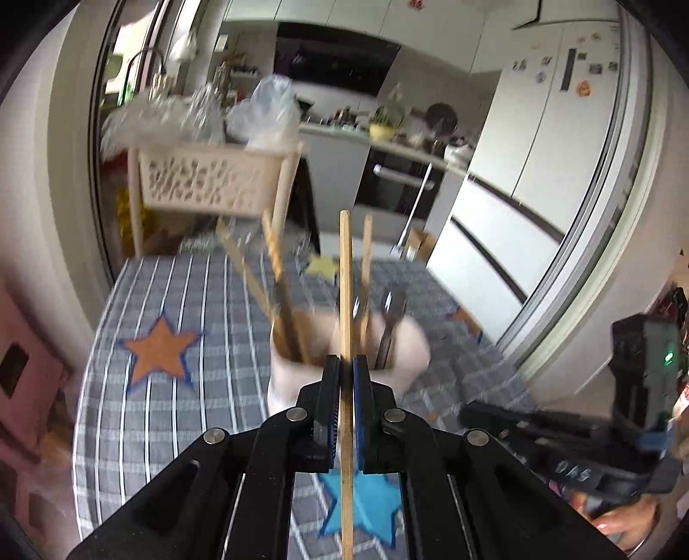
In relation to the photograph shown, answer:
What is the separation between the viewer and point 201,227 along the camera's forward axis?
2.019ft

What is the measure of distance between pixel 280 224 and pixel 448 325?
1.368 ft

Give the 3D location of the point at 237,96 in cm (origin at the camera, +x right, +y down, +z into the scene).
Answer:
(-85.3, -154.4, 151.2)

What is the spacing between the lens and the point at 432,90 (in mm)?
1740

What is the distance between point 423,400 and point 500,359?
23.8cm

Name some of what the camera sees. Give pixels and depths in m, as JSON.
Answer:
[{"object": "thin pale wooden chopstick", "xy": [345, 292], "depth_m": 0.140}]

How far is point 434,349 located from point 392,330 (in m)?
0.206

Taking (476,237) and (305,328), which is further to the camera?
(476,237)

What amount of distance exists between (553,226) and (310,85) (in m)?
1.988

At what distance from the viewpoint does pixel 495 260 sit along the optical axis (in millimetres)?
1054

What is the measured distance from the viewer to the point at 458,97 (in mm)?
1768

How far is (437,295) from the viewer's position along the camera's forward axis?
0.619 metres

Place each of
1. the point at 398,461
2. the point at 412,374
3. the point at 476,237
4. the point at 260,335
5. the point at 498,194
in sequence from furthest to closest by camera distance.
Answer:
the point at 476,237 > the point at 498,194 > the point at 260,335 > the point at 412,374 > the point at 398,461

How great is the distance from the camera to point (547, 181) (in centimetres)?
74.6

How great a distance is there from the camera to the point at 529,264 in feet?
2.814

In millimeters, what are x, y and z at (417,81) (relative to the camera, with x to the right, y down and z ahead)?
(606, -1833, 1685)

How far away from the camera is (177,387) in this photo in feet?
0.926

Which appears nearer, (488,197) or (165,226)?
(165,226)
